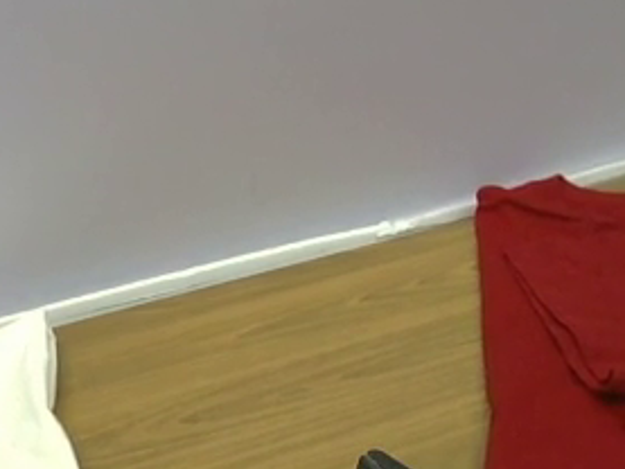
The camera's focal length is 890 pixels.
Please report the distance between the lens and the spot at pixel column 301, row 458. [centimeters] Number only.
54.7
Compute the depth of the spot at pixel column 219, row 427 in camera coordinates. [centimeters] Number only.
57.2
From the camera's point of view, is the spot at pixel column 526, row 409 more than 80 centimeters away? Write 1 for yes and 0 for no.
0
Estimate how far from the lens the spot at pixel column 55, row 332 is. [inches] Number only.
26.1
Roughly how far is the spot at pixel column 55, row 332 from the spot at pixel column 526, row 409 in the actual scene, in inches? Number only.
13.6
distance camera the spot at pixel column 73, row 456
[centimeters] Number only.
51.8
